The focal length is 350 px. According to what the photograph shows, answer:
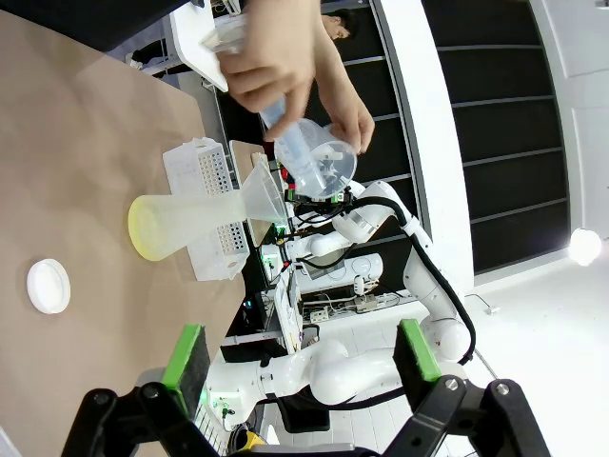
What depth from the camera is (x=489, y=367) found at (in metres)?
3.370

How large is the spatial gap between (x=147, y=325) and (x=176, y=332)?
9.0 centimetres

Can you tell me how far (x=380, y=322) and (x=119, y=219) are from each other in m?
4.651

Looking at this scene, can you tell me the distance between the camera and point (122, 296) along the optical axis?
1.337ft

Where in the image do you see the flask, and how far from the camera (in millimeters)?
(181, 224), 470 millimeters

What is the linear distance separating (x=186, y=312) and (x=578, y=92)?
585.4 cm

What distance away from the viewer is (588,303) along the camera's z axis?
3673mm

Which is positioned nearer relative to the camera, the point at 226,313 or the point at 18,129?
the point at 18,129

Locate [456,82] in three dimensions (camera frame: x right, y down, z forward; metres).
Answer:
(2.060, -2.047, 4.006)

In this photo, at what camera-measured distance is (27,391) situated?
206mm

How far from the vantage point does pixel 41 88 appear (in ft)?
0.936

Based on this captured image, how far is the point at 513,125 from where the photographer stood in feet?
13.867

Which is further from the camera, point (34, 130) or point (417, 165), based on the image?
point (417, 165)

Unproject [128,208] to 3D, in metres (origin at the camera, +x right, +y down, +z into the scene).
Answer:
(-0.260, -0.038, 0.469)

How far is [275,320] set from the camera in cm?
235.6

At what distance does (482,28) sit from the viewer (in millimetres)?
3794

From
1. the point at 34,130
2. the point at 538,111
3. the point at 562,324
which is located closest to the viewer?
the point at 34,130

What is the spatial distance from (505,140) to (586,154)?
1.551 metres
